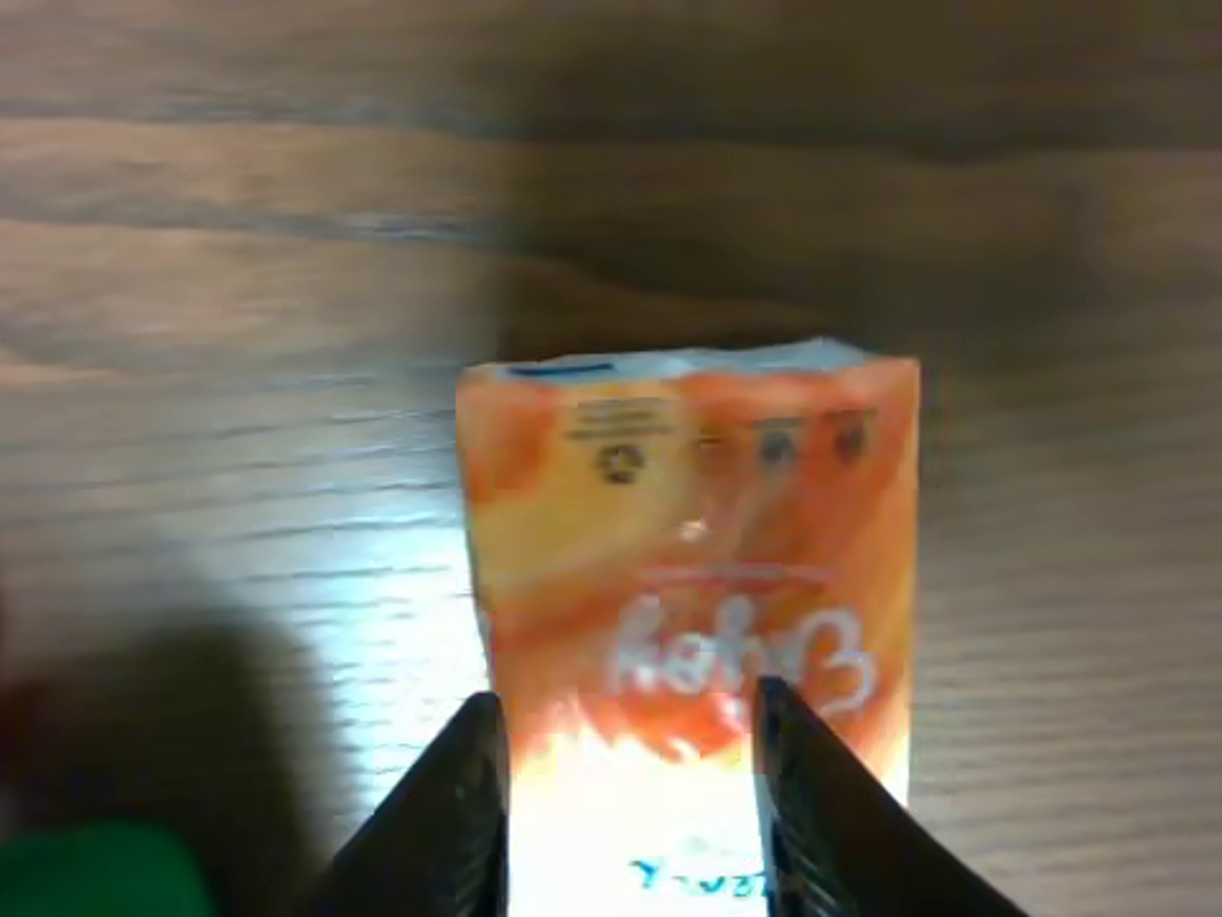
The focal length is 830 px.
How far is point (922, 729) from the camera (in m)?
0.129
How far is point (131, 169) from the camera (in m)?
0.112
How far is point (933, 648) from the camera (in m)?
0.126
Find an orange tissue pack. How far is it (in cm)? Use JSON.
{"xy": [688, 475], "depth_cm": 9.4}
